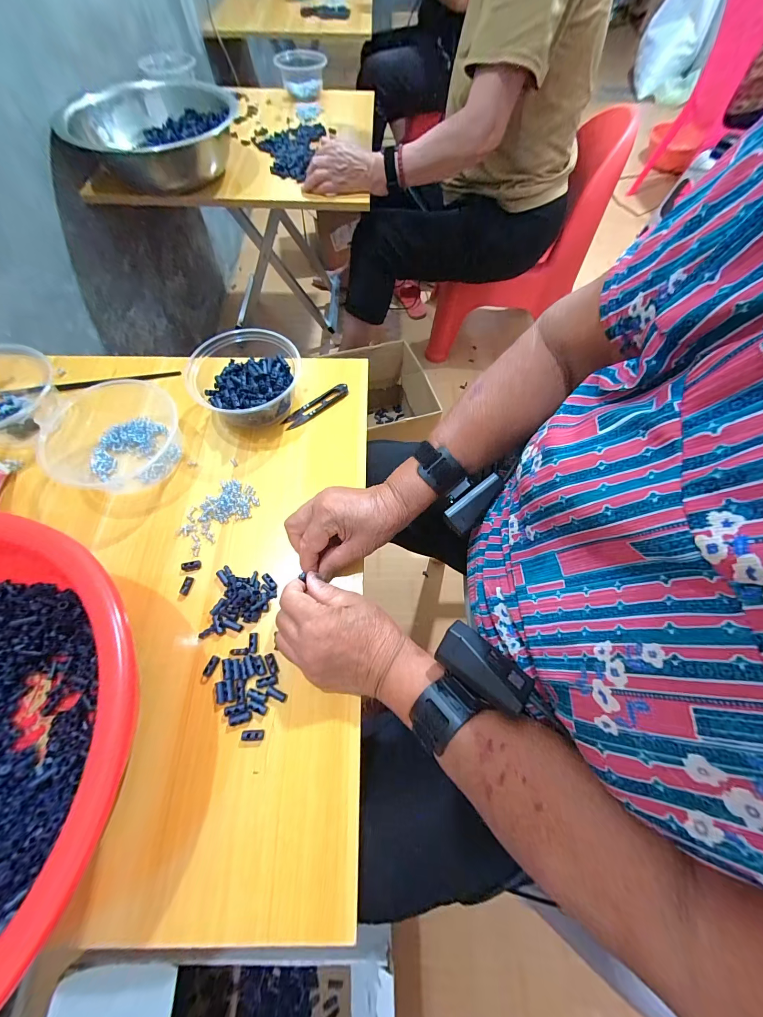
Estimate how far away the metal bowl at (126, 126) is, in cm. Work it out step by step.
Edges: (51, 131), (230, 138)
Physical size ≈ 35.8 cm
Size in pixels = √((230 - 51)² + (138 - 131)²) = 179 px
Focal length ≈ 340 px
Distance = focal length × physical size / size in pixels = 340 × 35.8 / 179 = 68.0 cm
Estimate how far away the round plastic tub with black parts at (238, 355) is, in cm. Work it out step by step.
Edges: (183, 374), (300, 374)
Physical size ≈ 14.8 cm
Size in pixels = 300 - 183 = 117 px
Distance = focal length × physical size / size in pixels = 340 × 14.8 / 117 = 43.0 cm
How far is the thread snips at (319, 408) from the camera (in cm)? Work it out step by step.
Edges: (285, 426), (348, 387)
Physical size ≈ 10.0 cm
Size in pixels = √((348 - 285)² + (426 - 387)²) = 74 px
Distance = focal length × physical size / size in pixels = 340 × 10.0 / 74 = 45.9 cm
